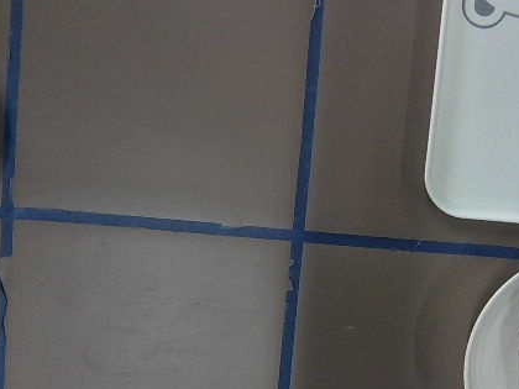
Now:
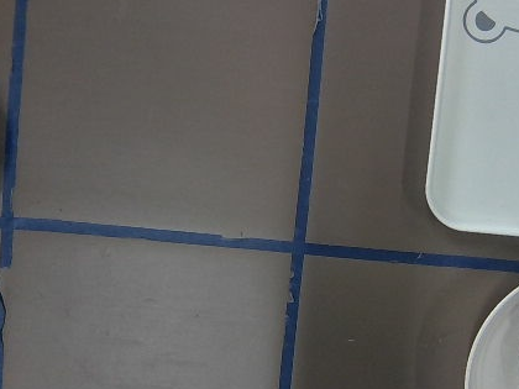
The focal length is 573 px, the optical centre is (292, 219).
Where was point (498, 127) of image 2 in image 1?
[497, 114]
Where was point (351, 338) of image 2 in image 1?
[351, 326]
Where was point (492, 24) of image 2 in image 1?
[491, 9]
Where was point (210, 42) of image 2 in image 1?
[208, 30]
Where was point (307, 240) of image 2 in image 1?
[306, 228]
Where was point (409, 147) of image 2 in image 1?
[408, 134]
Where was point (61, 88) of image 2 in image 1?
[58, 77]
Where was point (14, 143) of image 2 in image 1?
[12, 133]
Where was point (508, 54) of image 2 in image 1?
[507, 40]
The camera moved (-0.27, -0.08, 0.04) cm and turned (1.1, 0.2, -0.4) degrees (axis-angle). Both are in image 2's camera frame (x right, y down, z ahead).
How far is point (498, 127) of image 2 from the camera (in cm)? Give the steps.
Same point in image 1: (497, 114)
Lens distortion: small
With the camera's turn undone = (497, 114) rotated by (-1.1, -0.2, 0.4) degrees = (495, 127)
Parallax in x = 495 − 498 = -3 px, too small to triangulate
Depth ≈ 47.1 cm
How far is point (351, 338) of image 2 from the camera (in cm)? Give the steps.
Same point in image 1: (351, 326)
Lens distortion: small
With the camera's turn undone = (351, 326) rotated by (-1.1, -0.2, 0.4) degrees = (348, 338)
Parallax in x = 348 − 351 = -3 px, too small to triangulate
Depth ≈ 48.2 cm
